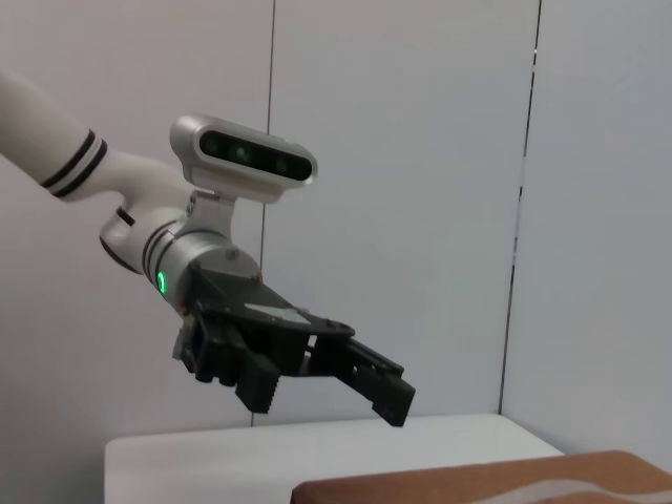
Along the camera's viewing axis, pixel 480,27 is 100.3cm out.
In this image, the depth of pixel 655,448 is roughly 83.2cm.
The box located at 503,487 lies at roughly 45.2cm from the camera.
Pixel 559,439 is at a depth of 100.8cm.
